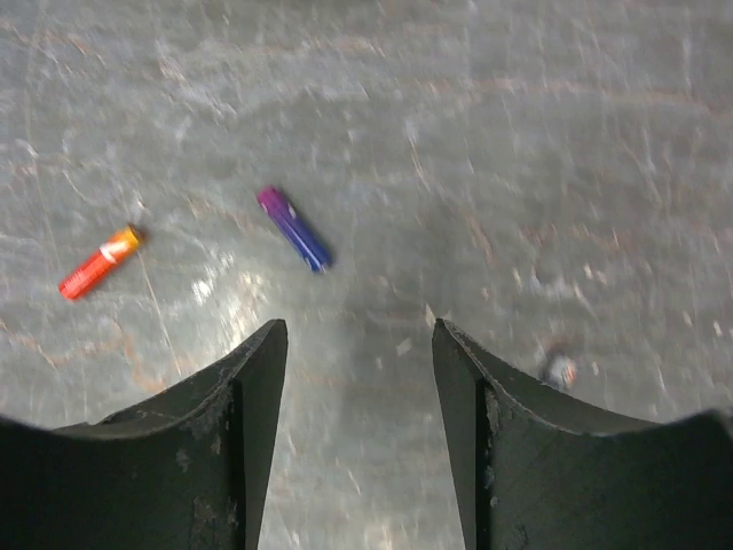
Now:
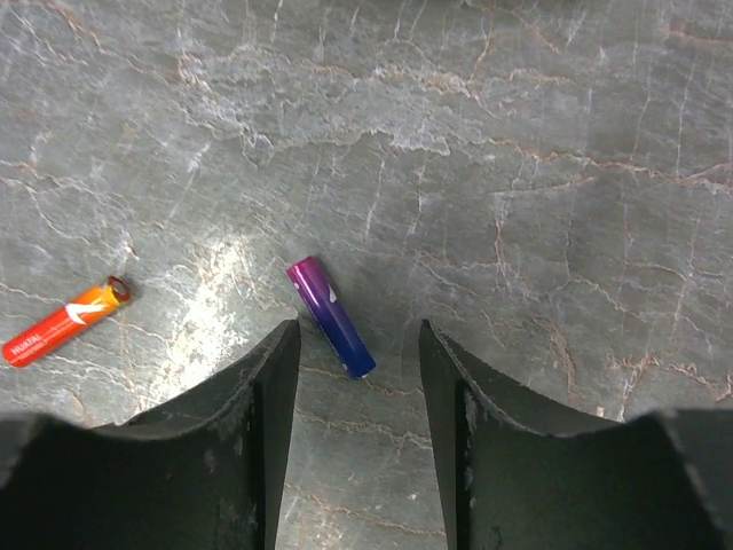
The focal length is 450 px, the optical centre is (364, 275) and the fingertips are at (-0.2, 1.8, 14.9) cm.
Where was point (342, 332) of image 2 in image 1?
[303, 237]
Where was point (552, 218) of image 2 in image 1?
[453, 131]
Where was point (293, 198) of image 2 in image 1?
[256, 147]
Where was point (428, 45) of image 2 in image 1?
[338, 18]
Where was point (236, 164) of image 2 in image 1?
[211, 129]
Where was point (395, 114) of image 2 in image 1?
[322, 72]
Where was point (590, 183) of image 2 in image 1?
[477, 100]
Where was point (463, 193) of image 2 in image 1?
[381, 122]
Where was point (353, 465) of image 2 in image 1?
[328, 342]
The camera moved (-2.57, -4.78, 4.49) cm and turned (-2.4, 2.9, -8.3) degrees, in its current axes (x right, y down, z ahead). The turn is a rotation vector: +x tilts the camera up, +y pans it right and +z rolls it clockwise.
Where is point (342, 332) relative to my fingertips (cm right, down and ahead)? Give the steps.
Match in image 1: (303, 237)
Lens distortion: small
Without the rotation = (303, 237) rotated by (2.4, -2.9, 8.3) degrees = (287, 207)
Shift in y = 207 - 332 = -125 px
Pixels from centre = 207 - 275 = -68 px
Depth = (focal length * move down - pixels from centre * move ahead) / shift = (450 * (-4.78) - (-68) * 4.49) / (-125) = (-2151 - (-305.32)) / (-125) = -1845.68 / (-125) = 14.8 cm
Right of the camera = (x - centre x) * depth / focal length = (342 - 364) * 14.8 / 450 = -0.7 cm
Down from the camera = (y - centre y) * depth / focal length = (332 - 275) * 14.8 / 450 = 1.9 cm
Offset = (right, down, depth) - fingertips = (-0.7, 1.9, 14.8) - (-0.2, 1.8, 14.9) = (-0.5, 0.1, -0.1) cm
Would the fingertips close on that exact spot? yes
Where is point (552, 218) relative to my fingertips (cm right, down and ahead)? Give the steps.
Match in image 1: (453, 131)
Lens distortion: small
Without the rotation = (453, 131) rotated by (2.4, -2.9, 8.3) degrees = (452, 124)
Shift in x = 452 - 552 = -100 px
Pixels from centre = 452 - 364 = 88 px
Depth = (focal length * move right - pixels from centre * move ahead) / shift = (450 * (-2.57) - 88 * 4.49) / (-100) = (-1156.5 - 395.12) / (-100) = -1551.62 / (-100) = 15.5 cm
Right of the camera = (x - centre x) * depth / focal length = (552 - 364) * 15.5 / 450 = 6.5 cm
Down from the camera = (y - centre y) * depth / focal length = (218 - 275) * 15.5 / 450 = -2.0 cm
Offset = (right, down, depth) - fingertips = (6.5, -2.0, 15.5) - (-0.2, 1.8, 14.9) = (6.7, -3.8, 0.6) cm
Would the fingertips close on that exact spot? no
